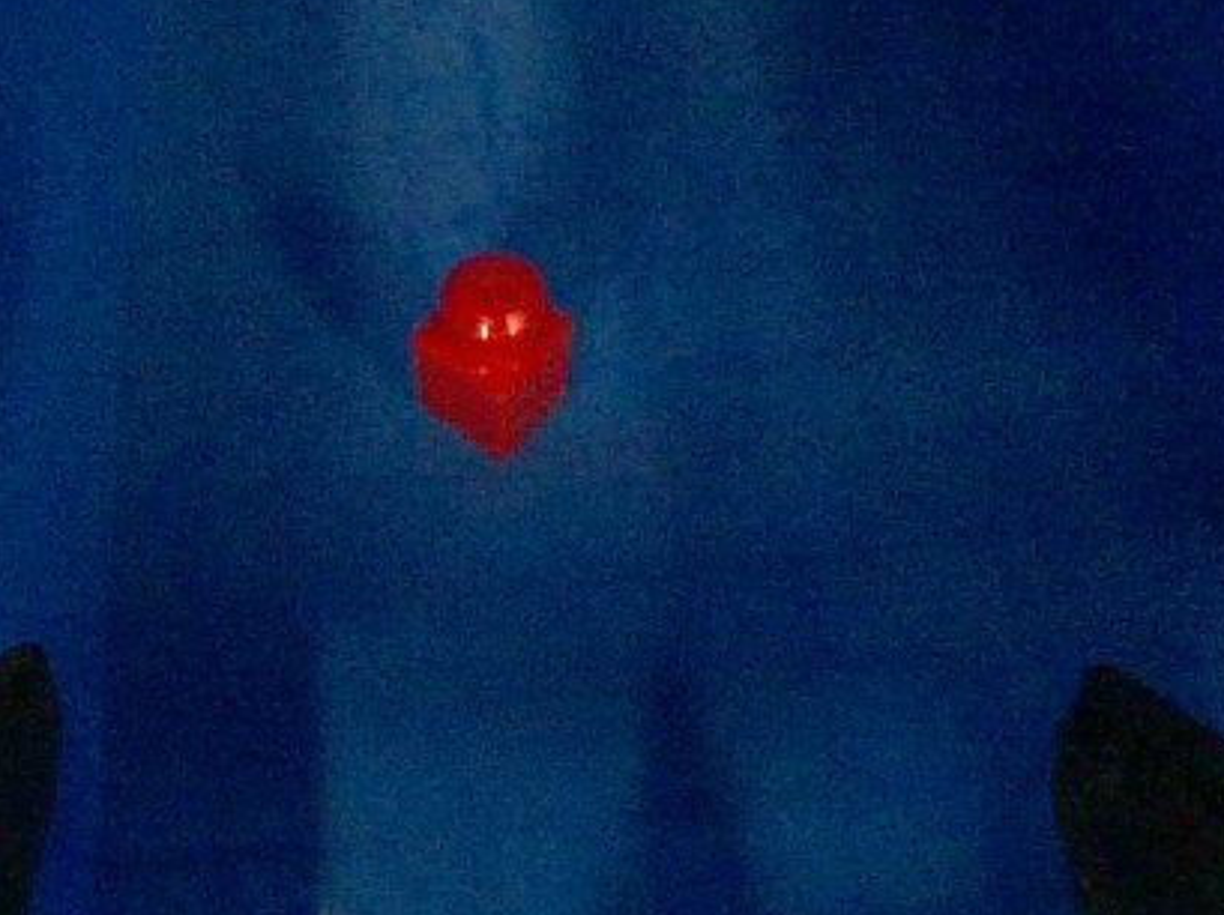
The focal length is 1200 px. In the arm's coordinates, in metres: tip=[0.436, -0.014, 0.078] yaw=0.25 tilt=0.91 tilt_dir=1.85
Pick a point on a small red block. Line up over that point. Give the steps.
Small red block: pixel (492, 354)
Where the gripper would land: (522, 821)
Error right in the image ≈ -0.008 m
Error up in the image ≈ 0.110 m
Image right, in the arm's axes = (cos(yaw), sin(yaw)) = (cos(0.25), sin(0.25)) = (0.969, 0.247)
Image up, in the arm's axes = (-sin(yaw), cos(yaw)) = (-0.247, 0.969)
Move = error right × image right + error up × image up = -0.008 × (0.969, 0.247) + 0.110 × (-0.247, 0.969) = (-0.035, 0.105) m
New position = tip + move = (0.436, -0.014) + (-0.035, 0.105) = (0.401, 0.091) m
Length of the move = √((-0.035)² + 0.105²) = 0.111 m
Lined up to begin with (within 0.02 m)? 0.111 ≥ 0.02, so no
